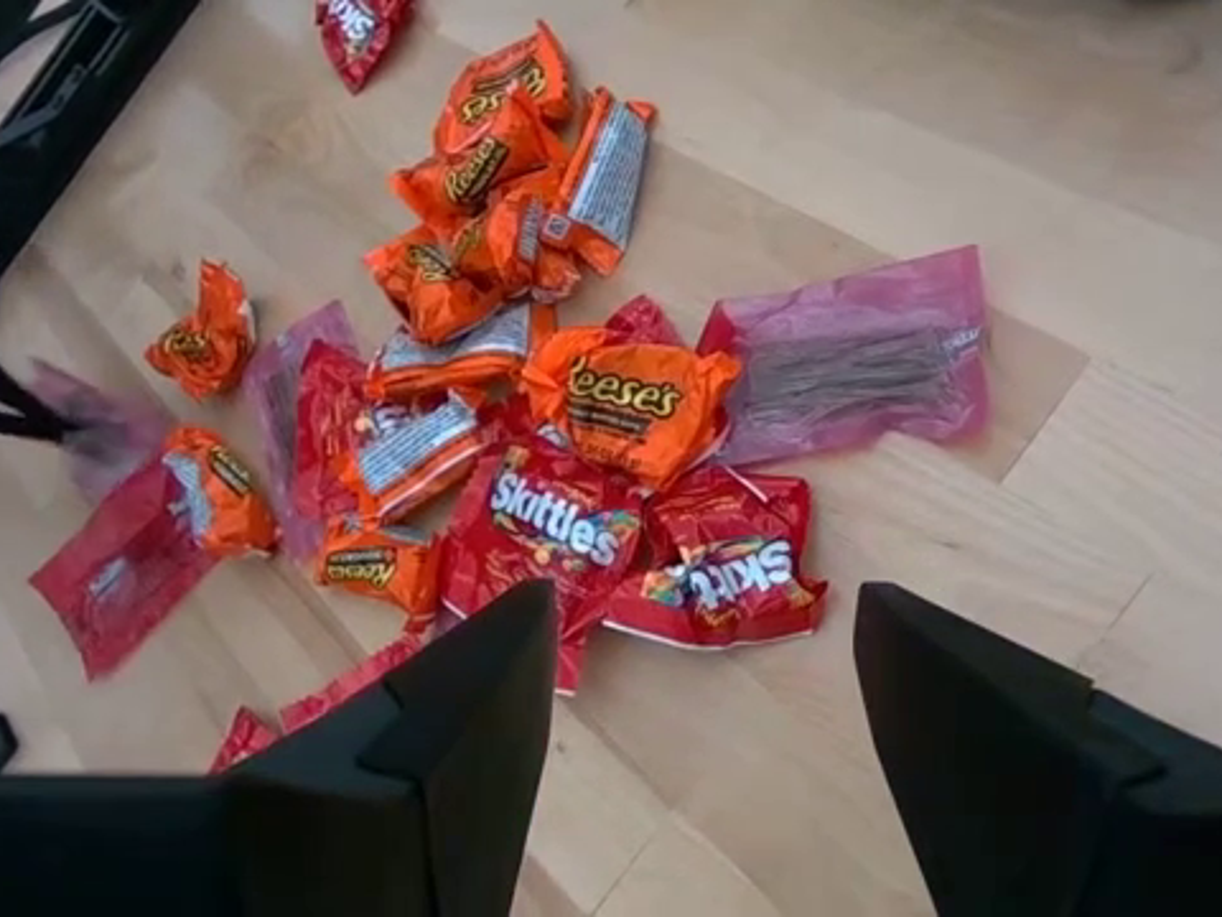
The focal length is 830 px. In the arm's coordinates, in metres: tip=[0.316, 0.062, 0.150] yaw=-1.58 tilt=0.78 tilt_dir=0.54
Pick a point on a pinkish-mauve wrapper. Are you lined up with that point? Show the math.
Pinkish-mauve wrapper: pixel (920, 294)
Spot straight below the gripper: (915, 659)
Error right in the picture ≈ 0.012 m
Error up in the picture ≈ 0.113 m
Picture right, in the arm's axes = (cos(yaw), sin(yaw)) = (cos(-1.58), sin(-1.58)) = (-0.009, -1.000)
Picture up, in the arm's axes = (-sin(yaw), cos(yaw)) = (1.000, -0.009)
Move = error right * picture right + error up * picture up = 0.012 * (-0.009, -1.000) + 0.113 * (1.000, -0.009) = (0.113, -0.013) m
Target = tip + move = (0.316, 0.062) + (0.113, -0.013) = (0.429, 0.049) m
Length of the move = sqrt(0.113^2 + (-0.013)^2) = 0.114 m
Lined up (within 0.02 m)? 0.114 >= 0.02, so no
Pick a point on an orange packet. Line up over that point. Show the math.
Orange packet: pixel (197, 355)
Spot straight below the gripper: (915, 659)
Error right in the picture ≈ -0.311 m
Error up in the picture ≈ 0.145 m
Picture right, in the arm's axes = (cos(yaw), sin(yaw)) = (cos(-1.58), sin(-1.58)) = (-0.009, -1.000)
Picture up, in the arm's axes = (-sin(yaw), cos(yaw)) = (1.000, -0.009)
Move = error right * picture right + error up * picture up = -0.311 * (-0.009, -1.000) + 0.145 * (1.000, -0.009) = (0.148, 0.310) m
Target = tip + move = (0.316, 0.062) + (0.148, 0.310) = (0.464, 0.372) m
Length of the move = sqrt(0.148^2 + 0.310^2) = 0.344 m
Lined up to begin with (within 0.02 m)? 0.344 >= 0.02, so no
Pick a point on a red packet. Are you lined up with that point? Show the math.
Red packet: pixel (115, 576)
Spot straight below the gripper: (915, 659)
Error right in the picture ≈ -0.357 m
Error up in the picture ≈ 0.043 m
Picture right, in the arm's axes = (cos(yaw), sin(yaw)) = (cos(-1.58), sin(-1.58)) = (-0.009, -1.000)
Picture up, in the arm's axes = (-sin(yaw), cos(yaw)) = (1.000, -0.009)
Move = error right * picture right + error up * picture up = -0.357 * (-0.009, -1.000) + 0.043 * (1.000, -0.009) = (0.046, 0.357) m
Target = tip + move = (0.316, 0.062) + (0.046, 0.357) = (0.362, 0.419) m
Length of the move = sqrt(0.046^2 + 0.357^2) = 0.360 m
Lined up (within 0.02 m)? 0.360 >= 0.02, so no
